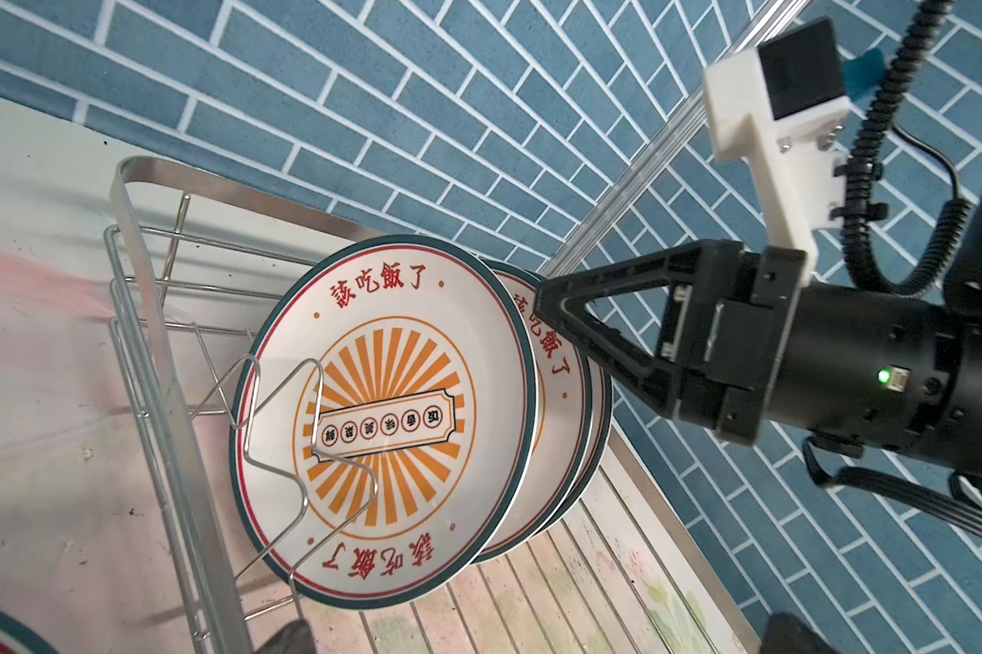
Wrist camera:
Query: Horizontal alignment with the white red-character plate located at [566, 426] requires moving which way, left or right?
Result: right
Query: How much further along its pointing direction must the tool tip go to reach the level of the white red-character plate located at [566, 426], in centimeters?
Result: about 16.8 centimeters
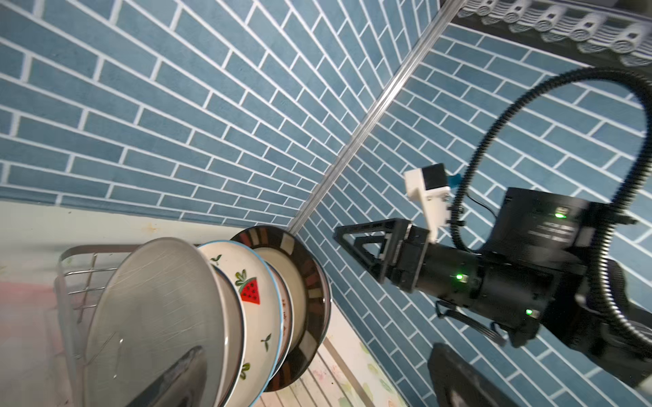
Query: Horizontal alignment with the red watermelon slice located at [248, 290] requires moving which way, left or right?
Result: left
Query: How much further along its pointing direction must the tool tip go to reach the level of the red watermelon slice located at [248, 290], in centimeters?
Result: about 17.3 centimeters
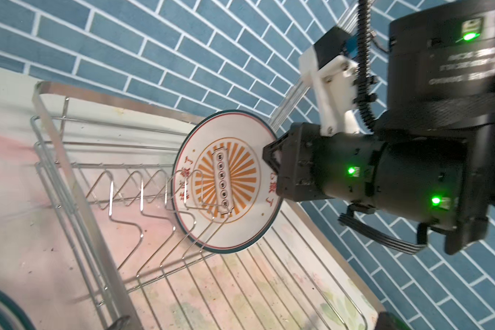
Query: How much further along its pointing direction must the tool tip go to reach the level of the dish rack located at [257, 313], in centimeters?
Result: about 17.5 centimeters
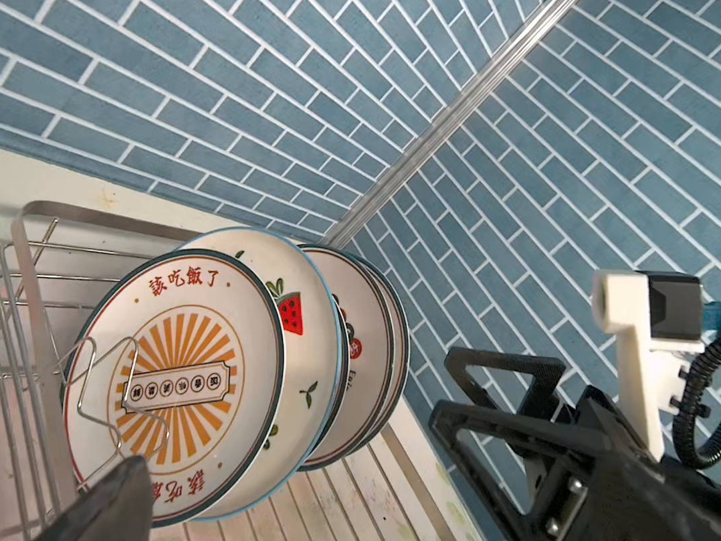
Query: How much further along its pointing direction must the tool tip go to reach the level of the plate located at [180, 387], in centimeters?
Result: about 18.8 centimeters
